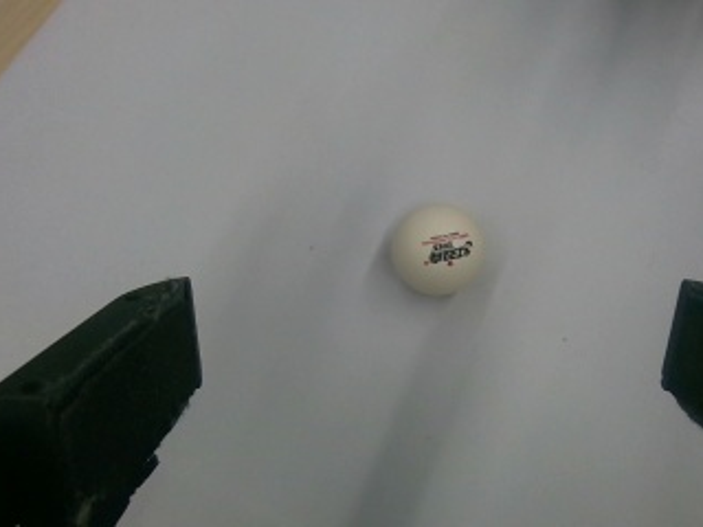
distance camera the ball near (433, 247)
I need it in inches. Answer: About 7.5 in.
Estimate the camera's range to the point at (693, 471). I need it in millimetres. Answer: About 180 mm.
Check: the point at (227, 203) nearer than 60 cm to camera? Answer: Yep.
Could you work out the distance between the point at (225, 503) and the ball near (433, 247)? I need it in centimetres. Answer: About 14.2 cm.
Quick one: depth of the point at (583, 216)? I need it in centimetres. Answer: About 22.4 cm.
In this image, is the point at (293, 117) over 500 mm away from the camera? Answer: Nope.
